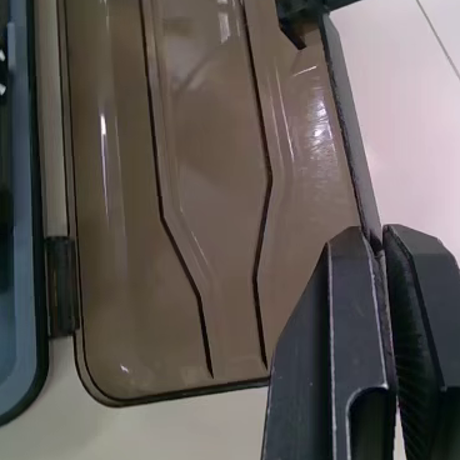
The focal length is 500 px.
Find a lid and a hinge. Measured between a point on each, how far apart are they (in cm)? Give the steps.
Lid: at (250, 129), depth ≈ 12.9 cm
Hinge: at (61, 248), depth ≈ 13.6 cm
Difference across the image ≈ 6.2 cm
Depth difference = 13.6 − 12.9 = 0.7 cm
Straight-line distance = √(difference across the image² + depth difference²) = √(6.2² + 0.7²) = 6.2 cm
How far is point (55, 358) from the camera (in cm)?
13.4
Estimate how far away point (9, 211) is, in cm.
13.6
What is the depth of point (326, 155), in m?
0.12
